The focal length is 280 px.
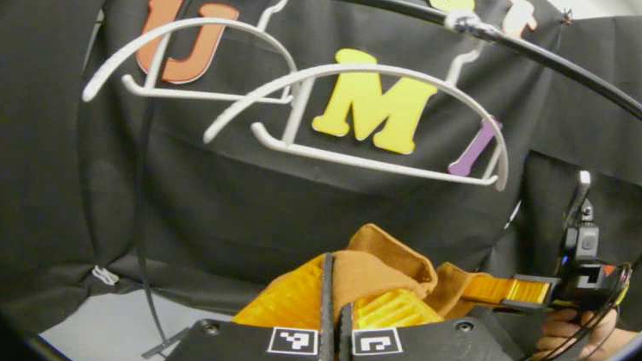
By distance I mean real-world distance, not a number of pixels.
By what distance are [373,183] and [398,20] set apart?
57.5 centimetres

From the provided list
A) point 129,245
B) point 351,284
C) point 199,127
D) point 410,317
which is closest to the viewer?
point 410,317

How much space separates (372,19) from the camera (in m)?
0.646

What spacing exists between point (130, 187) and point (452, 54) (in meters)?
1.160

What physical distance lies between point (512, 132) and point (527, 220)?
0.388 metres

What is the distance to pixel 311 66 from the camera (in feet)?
2.260

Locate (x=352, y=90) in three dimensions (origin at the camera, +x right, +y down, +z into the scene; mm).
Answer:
(85, -277, 712)

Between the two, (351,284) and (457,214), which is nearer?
(351,284)

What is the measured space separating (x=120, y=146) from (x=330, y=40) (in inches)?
29.03

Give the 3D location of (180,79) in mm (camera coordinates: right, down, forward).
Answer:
(-402, -299, 651)

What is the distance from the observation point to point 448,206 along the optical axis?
2.880 feet

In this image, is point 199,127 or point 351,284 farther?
point 199,127

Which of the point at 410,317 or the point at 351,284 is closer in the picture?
the point at 410,317

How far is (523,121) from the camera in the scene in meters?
0.760

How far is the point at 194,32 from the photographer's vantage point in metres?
0.606

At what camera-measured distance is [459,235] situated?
910 mm

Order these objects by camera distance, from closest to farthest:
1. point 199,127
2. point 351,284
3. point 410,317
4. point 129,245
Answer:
1. point 410,317
2. point 351,284
3. point 199,127
4. point 129,245

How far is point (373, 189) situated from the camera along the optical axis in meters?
0.864

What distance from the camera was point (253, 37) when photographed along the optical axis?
0.637 meters

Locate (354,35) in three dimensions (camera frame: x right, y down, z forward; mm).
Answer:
(91, -453, 663)

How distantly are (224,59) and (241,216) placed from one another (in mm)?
537

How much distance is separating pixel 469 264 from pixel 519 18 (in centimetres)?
108.4

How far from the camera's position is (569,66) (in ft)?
0.493
